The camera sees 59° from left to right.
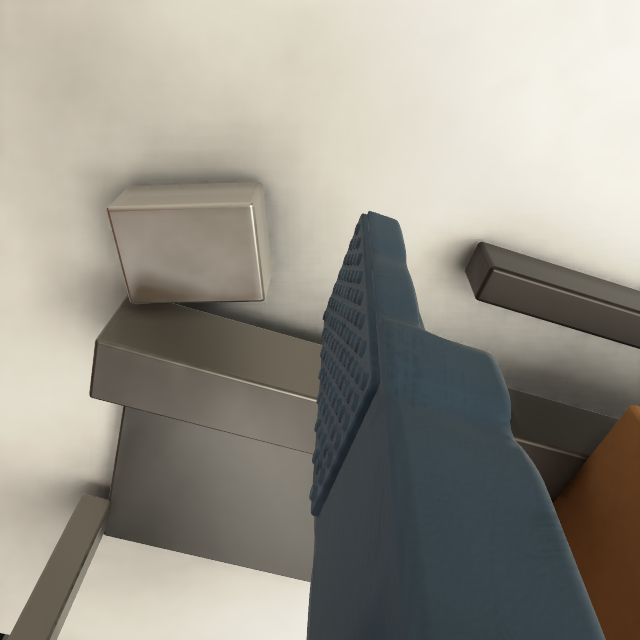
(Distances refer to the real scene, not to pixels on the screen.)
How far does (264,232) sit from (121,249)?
0.060 meters

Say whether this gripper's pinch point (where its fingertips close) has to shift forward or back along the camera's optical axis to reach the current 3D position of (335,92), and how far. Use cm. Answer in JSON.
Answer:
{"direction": "forward", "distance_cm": 7.8}

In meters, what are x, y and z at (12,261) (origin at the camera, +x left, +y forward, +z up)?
(0.147, 0.269, 0.028)

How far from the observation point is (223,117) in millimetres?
229

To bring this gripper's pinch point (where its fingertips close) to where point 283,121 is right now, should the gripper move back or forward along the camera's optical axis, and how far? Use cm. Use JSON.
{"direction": "forward", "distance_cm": 8.5}

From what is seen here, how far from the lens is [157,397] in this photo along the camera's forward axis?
0.778 ft

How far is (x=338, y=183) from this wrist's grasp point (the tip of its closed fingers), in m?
0.107

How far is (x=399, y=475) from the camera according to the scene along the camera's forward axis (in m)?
0.061

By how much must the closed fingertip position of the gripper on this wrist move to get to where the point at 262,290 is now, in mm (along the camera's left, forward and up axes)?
(29, 95, -2)

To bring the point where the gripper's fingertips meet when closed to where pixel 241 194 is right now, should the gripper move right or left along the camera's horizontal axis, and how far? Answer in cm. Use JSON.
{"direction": "left", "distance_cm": 3.7}

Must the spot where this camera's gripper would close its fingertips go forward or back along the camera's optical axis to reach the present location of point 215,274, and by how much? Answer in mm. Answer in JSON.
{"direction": "forward", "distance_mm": 92}

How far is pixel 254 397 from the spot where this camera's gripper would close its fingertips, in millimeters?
107

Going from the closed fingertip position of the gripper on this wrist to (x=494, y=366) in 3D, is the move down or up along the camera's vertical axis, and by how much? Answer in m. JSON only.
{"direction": "down", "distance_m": 0.021}

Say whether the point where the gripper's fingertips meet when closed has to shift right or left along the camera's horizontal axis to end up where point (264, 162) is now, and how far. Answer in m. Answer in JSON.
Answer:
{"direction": "left", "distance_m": 0.028}

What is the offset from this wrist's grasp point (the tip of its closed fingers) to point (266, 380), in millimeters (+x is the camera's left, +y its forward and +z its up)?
(27, 90, -39)

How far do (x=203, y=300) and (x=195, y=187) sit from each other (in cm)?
4.8

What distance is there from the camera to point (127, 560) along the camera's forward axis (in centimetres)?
38.6

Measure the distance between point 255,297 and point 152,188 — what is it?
0.064m

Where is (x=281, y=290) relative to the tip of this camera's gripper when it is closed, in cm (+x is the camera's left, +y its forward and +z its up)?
(2.3, 12.6, 0.0)

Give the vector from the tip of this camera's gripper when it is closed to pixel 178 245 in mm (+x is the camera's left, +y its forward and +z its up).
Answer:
(63, 86, 16)
